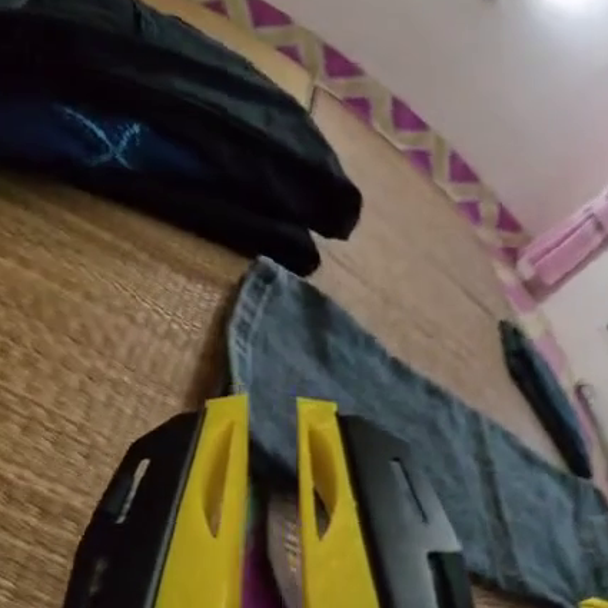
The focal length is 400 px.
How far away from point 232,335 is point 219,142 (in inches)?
7.06

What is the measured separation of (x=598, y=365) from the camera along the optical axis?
1.821 metres

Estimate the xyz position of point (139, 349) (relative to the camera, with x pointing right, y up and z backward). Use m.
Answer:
(-0.115, -0.029, -0.267)

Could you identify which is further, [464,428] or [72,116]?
[464,428]

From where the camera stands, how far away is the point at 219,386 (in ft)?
0.960

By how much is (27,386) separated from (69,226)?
0.152 metres

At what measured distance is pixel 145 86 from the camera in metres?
0.294

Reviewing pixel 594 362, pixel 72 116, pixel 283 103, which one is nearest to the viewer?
pixel 72 116

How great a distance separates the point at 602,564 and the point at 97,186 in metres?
1.094

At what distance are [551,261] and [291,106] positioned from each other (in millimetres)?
2411

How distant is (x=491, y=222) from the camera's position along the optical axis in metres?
2.537

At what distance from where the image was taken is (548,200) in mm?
2357

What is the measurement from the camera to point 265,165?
1.275 feet

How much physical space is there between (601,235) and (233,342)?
2636 mm

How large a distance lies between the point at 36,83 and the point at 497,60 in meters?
2.364

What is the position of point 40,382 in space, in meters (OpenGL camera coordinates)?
(-0.155, -0.040, -0.203)

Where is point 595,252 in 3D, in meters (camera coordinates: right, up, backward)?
(1.800, 0.407, -2.155)

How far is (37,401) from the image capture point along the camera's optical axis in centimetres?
19.5

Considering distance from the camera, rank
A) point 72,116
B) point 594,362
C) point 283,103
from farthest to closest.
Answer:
point 594,362, point 283,103, point 72,116

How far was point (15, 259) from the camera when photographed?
0.797 ft

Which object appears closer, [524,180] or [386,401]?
[386,401]

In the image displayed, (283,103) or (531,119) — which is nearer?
(283,103)

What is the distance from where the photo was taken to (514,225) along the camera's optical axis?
253.4 cm
